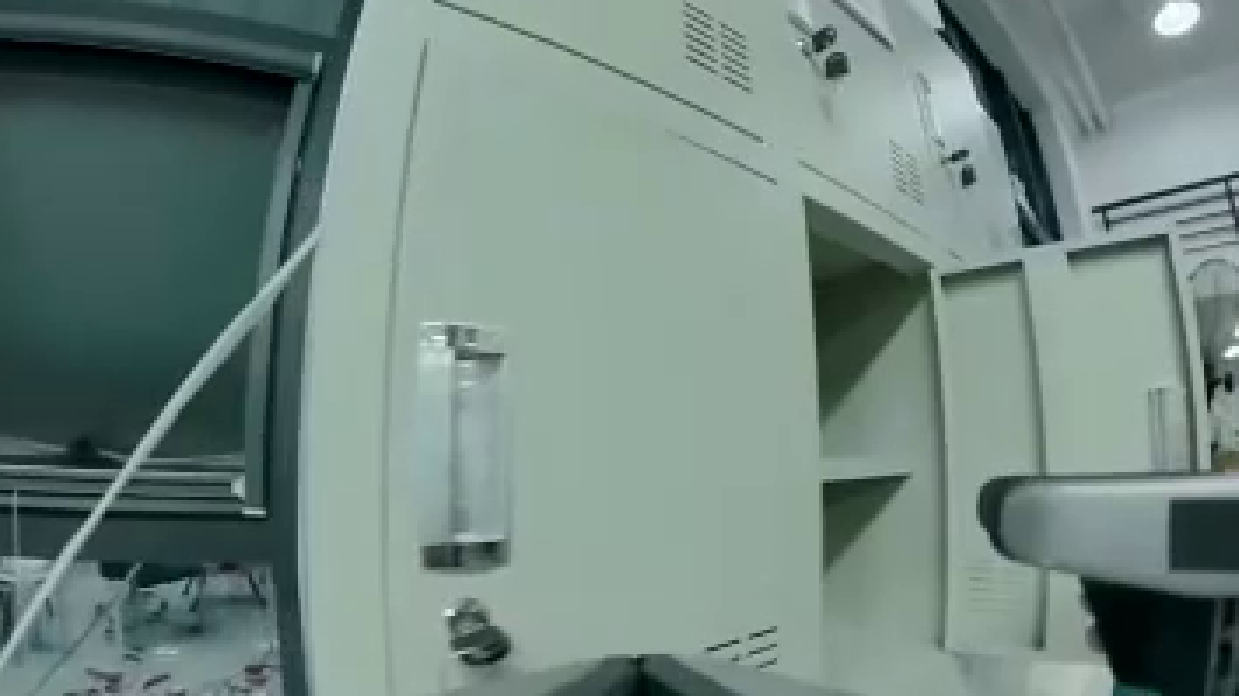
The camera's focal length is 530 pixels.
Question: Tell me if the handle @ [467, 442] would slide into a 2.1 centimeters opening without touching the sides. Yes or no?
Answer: No

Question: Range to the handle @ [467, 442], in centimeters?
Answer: About 22.8 centimeters

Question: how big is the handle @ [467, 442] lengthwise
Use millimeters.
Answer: About 100 millimeters

